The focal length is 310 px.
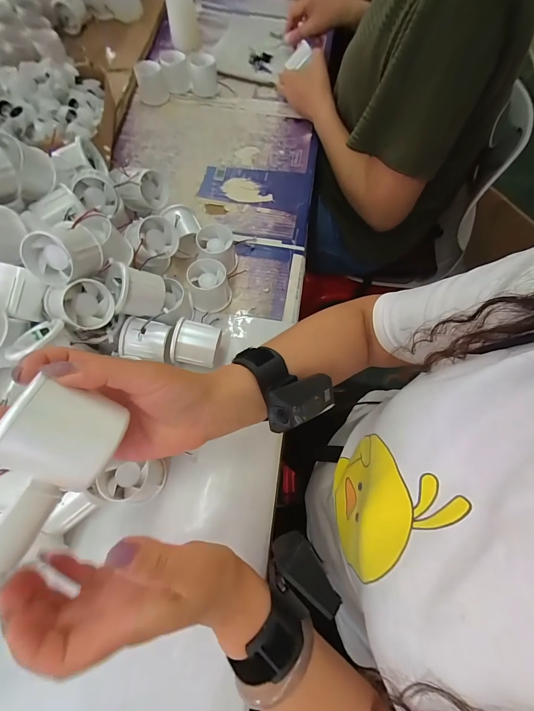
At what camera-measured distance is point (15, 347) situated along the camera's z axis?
31.3cm

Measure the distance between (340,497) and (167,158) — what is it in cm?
62.7

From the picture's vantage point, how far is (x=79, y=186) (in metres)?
0.386

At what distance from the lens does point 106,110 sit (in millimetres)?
529

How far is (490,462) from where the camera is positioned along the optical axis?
192 mm

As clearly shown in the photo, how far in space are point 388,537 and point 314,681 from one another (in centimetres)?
12.9

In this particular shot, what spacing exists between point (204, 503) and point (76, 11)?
3.412ft

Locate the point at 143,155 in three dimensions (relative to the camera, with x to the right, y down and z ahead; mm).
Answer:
(-225, -366, 572)

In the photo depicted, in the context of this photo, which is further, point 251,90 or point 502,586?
point 251,90

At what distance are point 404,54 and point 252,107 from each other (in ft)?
1.179

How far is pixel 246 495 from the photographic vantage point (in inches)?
13.71

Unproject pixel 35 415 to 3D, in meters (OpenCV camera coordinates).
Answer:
(-0.135, 0.035, 0.182)

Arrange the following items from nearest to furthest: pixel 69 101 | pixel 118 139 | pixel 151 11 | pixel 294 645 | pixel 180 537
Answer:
pixel 294 645
pixel 180 537
pixel 69 101
pixel 118 139
pixel 151 11

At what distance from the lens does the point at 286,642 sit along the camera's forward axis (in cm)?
22.3

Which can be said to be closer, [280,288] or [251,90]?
[280,288]

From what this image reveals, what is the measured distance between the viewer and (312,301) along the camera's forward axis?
3.028 feet

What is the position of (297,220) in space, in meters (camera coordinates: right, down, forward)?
(0.050, -0.221, 0.511)

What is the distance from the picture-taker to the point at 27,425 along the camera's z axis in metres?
0.180

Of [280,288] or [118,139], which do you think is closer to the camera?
[280,288]

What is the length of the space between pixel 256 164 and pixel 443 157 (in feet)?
1.005

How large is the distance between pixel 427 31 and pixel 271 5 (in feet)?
2.488

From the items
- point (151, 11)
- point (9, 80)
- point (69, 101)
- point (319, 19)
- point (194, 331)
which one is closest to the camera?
point (194, 331)

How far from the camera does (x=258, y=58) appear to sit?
0.686m
